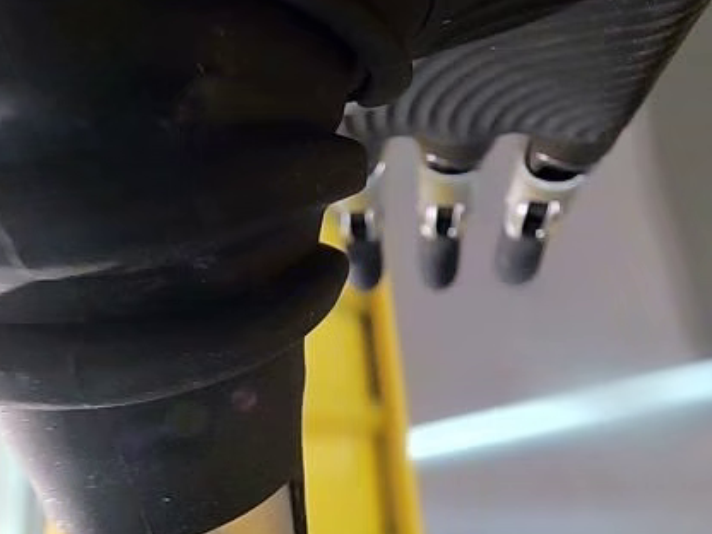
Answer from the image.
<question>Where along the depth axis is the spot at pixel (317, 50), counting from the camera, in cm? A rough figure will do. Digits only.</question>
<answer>6</answer>
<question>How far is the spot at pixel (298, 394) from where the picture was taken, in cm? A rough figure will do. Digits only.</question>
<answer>8</answer>
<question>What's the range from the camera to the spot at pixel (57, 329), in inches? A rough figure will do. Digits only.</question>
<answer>2</answer>
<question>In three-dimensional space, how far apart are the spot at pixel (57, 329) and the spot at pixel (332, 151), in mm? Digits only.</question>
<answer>37</answer>
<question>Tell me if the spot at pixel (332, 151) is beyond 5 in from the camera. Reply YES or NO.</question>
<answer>NO</answer>
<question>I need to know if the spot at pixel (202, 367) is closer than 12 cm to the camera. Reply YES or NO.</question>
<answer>YES</answer>
